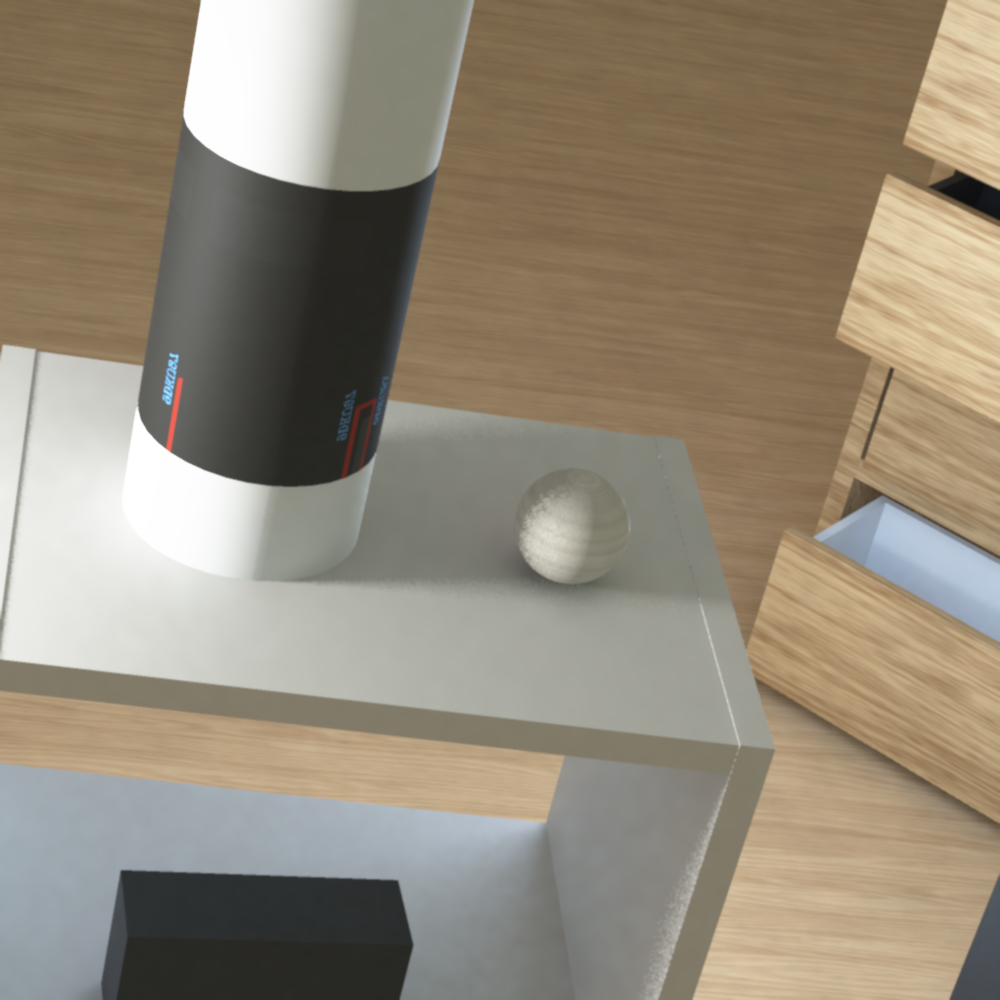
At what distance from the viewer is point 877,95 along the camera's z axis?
333.8cm

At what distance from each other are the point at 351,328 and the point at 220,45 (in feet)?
0.347

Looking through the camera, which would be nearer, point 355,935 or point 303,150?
point 303,150

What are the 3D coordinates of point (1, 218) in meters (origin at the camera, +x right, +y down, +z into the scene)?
(-0.489, -0.276, 2.517)

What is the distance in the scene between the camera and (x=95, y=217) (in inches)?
100.88

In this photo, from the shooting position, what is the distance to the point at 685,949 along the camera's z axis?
0.937 meters

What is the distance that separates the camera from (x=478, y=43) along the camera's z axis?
10.483ft

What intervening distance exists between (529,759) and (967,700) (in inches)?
13.23

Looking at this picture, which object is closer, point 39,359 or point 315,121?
point 315,121

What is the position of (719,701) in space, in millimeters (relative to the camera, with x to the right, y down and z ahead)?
(78, 72, 911)

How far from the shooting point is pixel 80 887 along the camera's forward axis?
106.9 cm

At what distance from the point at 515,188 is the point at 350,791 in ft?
3.718

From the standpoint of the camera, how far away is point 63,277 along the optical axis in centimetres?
244.0

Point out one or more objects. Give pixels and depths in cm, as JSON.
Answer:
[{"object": "block", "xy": [255, 938], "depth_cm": 97.6}]

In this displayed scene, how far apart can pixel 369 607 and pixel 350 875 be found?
0.766 ft

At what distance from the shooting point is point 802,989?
177.9 centimetres

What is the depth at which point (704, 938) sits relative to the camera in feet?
3.069
